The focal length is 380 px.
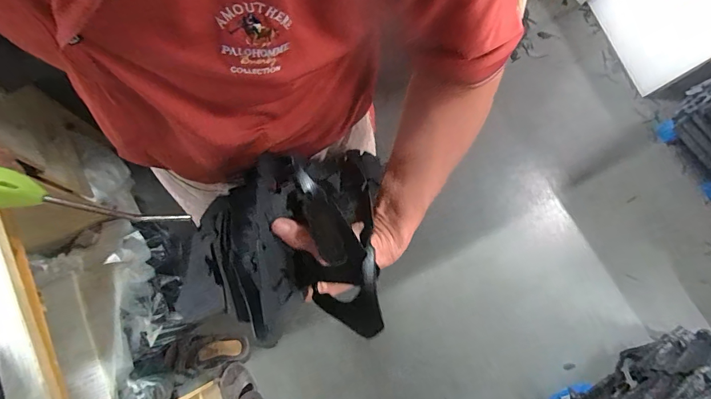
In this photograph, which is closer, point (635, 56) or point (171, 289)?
point (171, 289)

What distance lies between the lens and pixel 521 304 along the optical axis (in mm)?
1299

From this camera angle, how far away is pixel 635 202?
4.452ft

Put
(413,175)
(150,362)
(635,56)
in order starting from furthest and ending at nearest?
(635,56)
(150,362)
(413,175)

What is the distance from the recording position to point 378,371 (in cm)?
123.4

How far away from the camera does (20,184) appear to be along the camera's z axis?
12.73 inches

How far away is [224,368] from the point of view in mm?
1182

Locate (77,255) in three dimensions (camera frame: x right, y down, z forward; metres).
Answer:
(-0.755, 0.151, 1.023)

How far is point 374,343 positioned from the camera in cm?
126.8

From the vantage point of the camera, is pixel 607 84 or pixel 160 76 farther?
pixel 607 84

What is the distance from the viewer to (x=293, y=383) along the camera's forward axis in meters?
1.162

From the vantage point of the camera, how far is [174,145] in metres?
0.341

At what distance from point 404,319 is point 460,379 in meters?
0.257

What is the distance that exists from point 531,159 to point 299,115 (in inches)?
50.42

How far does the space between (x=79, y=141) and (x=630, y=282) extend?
5.899 ft

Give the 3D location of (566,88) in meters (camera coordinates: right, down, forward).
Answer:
(0.833, -0.439, 1.482)

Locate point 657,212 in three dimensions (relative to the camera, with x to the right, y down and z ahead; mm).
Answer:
(1078, 48, 1343)

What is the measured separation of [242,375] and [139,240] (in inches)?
20.27

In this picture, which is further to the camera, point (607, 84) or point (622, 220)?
point (607, 84)

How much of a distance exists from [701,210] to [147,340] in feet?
6.111

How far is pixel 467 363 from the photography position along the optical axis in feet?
4.096

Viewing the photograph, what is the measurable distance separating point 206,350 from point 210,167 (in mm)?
957

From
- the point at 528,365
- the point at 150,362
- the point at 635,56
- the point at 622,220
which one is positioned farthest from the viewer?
the point at 635,56
